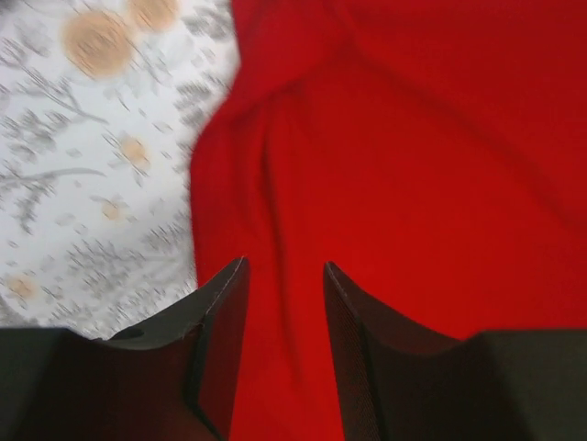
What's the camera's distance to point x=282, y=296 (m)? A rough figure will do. roughly 0.26 m
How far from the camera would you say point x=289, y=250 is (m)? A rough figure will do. roughly 0.25 m
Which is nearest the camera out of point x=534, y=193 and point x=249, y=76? point x=249, y=76
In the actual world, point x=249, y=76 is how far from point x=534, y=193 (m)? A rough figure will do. roughly 0.23 m
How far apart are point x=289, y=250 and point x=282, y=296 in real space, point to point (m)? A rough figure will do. roughly 0.03 m
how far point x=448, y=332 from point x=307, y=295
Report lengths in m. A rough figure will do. roughly 0.12 m
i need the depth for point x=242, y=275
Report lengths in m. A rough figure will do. roughly 0.13 m
